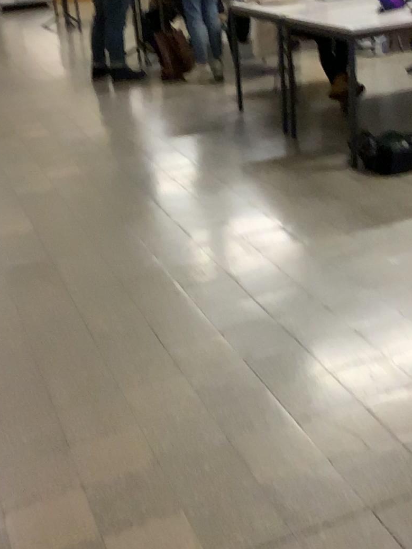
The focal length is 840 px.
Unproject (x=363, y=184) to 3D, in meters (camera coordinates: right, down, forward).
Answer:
(0.78, -0.45, 4.16)

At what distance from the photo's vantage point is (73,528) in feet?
6.73

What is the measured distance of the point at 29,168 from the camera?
4926mm

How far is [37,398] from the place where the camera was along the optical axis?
103 inches

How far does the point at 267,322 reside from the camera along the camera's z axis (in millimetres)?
2904

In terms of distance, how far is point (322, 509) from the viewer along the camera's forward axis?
202cm

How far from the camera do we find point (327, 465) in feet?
7.12

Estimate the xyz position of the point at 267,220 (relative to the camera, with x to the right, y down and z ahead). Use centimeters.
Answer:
(28, -25, 383)

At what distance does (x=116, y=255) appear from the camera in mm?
3602

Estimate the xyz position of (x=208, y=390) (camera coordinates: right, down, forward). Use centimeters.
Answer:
(1, 35, 255)

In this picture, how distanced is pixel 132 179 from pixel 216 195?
583 mm

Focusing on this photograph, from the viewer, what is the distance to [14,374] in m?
2.76

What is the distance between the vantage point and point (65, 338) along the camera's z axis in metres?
2.95
